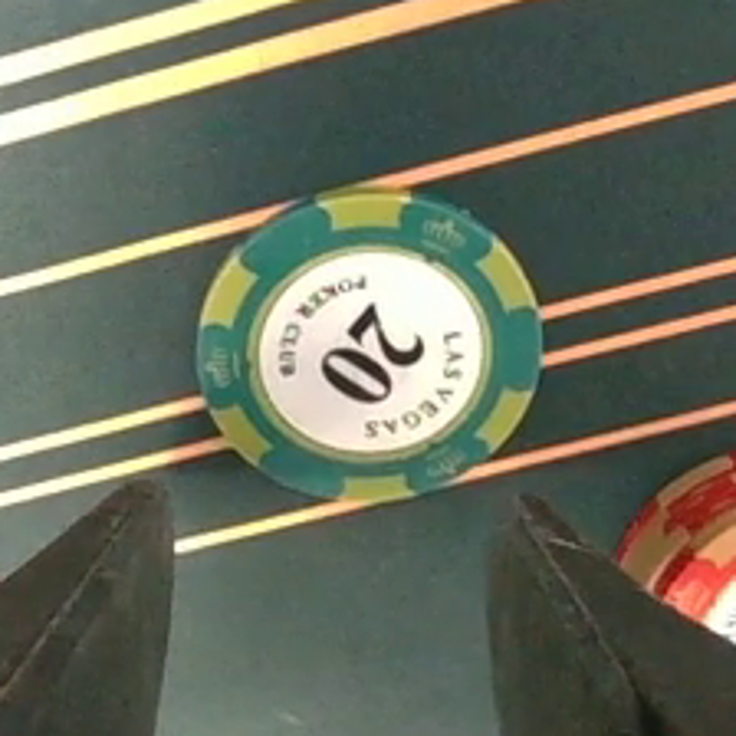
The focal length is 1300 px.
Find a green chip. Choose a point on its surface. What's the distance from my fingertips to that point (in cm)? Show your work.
Where the fingertips would meet: at (328, 516), depth ≈ 14.9 cm
Green chip: at (372, 326), depth ≈ 14.7 cm
Ahead = object depth - fingertip depth = 14.7 - 14.9 = -0.2 cm
Right of the fingertips ≈ 0.5 cm
Down from the fingertips ≈ -2.2 cm
Straight-line distance = √(ahead² + right² + down²) = √((-0.2)² + 0.5² + (-2.2)²) = 2.3 cm
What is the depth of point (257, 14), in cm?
13.4
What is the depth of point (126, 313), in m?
0.149
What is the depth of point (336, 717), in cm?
17.8
